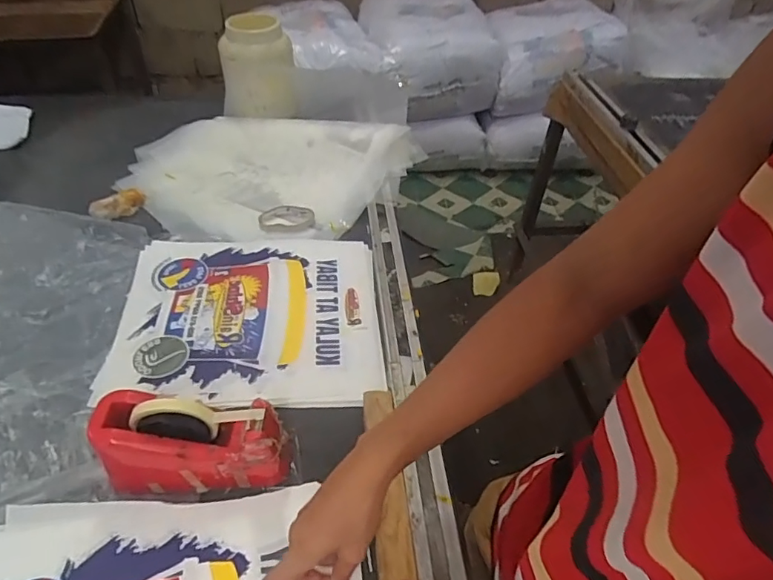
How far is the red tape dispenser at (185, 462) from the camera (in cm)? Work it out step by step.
Endpoints: (89, 441), (291, 441)
Actual span: about 22.7 cm
Apparent span = 291 - 89 = 202 px
Focal length: about 500 px
Depth = focal length * actual span / apparent span = 500 * 22.7 / 202 = 56.2 cm
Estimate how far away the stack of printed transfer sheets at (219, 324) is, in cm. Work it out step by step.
Endpoints: (90, 387), (386, 387)
Actual span: about 45.5 cm
Apparent span = 386 - 90 = 296 px
Depth = focal length * actual span / apparent span = 500 * 45.5 / 296 = 76.9 cm
